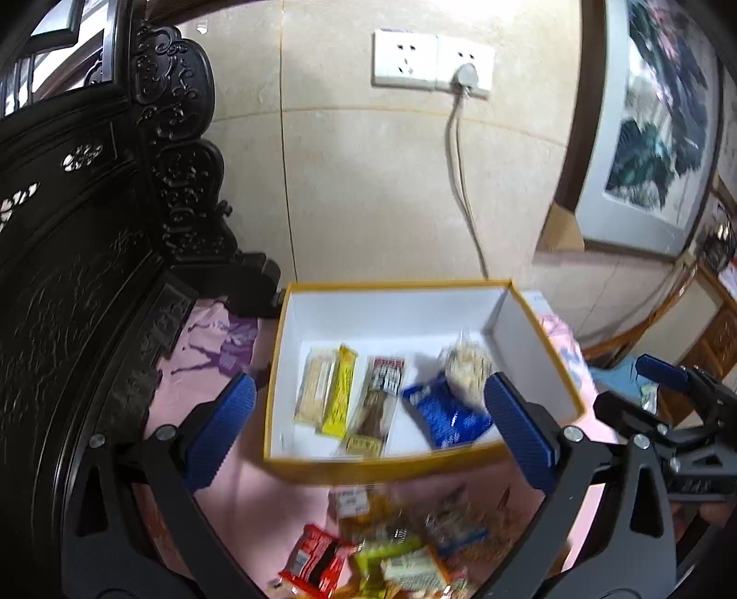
Input: Point to a socket, then give the depth in centimeters.
Output: (x=433, y=60), 28.5 centimetres
Input: What's the camera's distance to the blue packet at (x=447, y=415)? Use a full sentence.
Output: From the lens, the blue packet at (x=447, y=415) is about 30.9 centimetres away.
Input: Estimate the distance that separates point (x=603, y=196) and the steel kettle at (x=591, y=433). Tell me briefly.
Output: The camera can't see the steel kettle from here.
Input: Where in the image do you see the yellow-rimmed box, and how far from the camera (in centimeters)?
Output: (x=369, y=466), 20.3 centimetres
Input: At what distance from the camera does point (x=218, y=292) appear? Tell me briefly.
Output: Point (x=218, y=292) sits 43.2 centimetres from the camera.
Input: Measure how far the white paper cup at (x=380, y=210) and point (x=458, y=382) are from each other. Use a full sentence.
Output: No white paper cup in view, so I can't say.
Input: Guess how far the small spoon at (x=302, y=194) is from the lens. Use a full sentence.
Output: I'd need a view that shows the small spoon, and this one doesn't.
